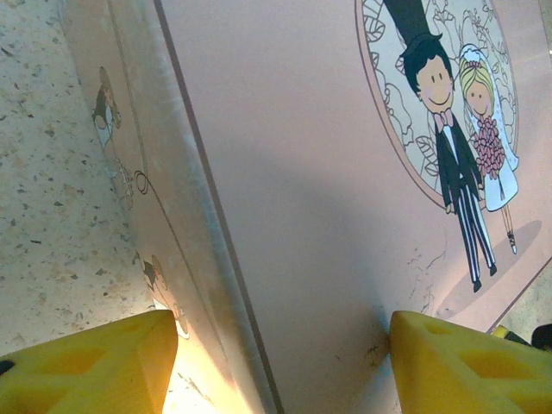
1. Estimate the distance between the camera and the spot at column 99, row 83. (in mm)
About 106 mm from the camera.
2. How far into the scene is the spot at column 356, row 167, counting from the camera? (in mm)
Approximately 92 mm.
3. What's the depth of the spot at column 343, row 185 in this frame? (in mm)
I'd say 89 mm.
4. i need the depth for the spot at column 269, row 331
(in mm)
73 mm.
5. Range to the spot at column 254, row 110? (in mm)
Somewhere near 76 mm.
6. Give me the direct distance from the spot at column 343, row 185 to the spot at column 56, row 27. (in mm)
About 128 mm.
